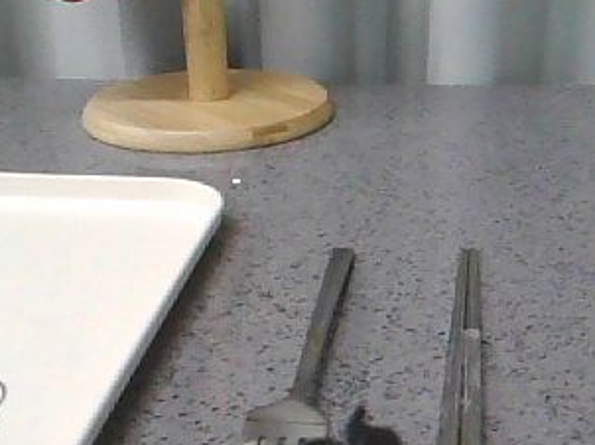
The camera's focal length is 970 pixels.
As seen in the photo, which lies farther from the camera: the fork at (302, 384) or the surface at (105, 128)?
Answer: The surface at (105, 128).
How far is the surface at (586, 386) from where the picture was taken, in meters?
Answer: ~0.306 meters.
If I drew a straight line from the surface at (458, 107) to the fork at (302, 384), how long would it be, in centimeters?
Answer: ~33.2 centimeters.
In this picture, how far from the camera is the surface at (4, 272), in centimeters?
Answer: ~39.4 centimeters.
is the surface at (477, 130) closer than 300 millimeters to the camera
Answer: No.
